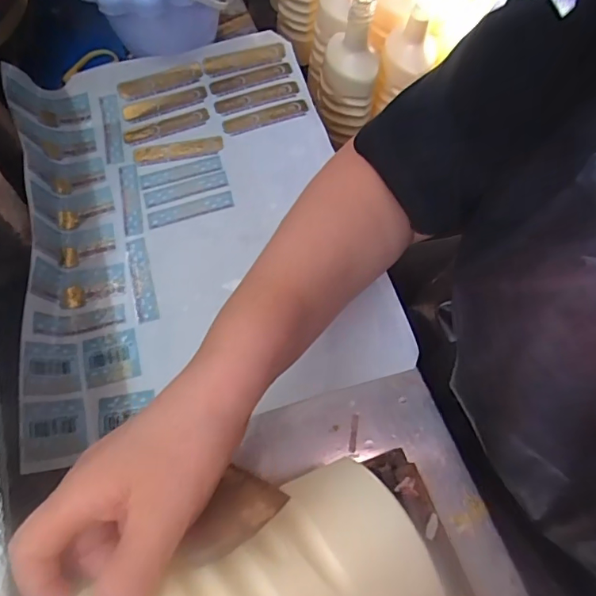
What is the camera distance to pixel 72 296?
428 mm

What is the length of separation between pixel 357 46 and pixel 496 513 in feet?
1.719

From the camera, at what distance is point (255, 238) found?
0.457m

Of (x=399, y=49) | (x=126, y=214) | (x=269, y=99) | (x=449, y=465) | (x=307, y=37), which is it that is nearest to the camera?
(x=449, y=465)

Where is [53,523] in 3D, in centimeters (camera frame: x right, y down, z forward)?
(-11.5, 10.5, 23.0)

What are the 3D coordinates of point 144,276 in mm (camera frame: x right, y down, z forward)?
(-141, -20, 438)

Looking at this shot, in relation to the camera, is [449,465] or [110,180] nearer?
[449,465]

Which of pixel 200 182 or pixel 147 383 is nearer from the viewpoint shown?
pixel 147 383

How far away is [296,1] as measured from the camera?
0.745m

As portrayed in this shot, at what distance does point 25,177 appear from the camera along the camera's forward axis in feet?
1.347

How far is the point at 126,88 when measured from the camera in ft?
1.631

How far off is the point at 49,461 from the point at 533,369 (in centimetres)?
34.0

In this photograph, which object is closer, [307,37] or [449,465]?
[449,465]

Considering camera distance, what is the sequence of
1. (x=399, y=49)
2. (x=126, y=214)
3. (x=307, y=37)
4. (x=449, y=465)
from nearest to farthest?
(x=449, y=465)
(x=126, y=214)
(x=399, y=49)
(x=307, y=37)

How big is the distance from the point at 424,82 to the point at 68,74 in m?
0.385

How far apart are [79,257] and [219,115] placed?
0.205 metres

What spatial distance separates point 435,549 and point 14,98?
0.520 meters

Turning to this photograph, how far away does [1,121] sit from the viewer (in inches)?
15.67

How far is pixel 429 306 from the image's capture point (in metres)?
0.449

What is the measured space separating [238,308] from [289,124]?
29.5 cm

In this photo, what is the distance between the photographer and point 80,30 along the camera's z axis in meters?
0.583

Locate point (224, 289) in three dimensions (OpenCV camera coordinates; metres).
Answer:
(-0.067, -0.008, 0.438)

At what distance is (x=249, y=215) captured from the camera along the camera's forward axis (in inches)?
18.19
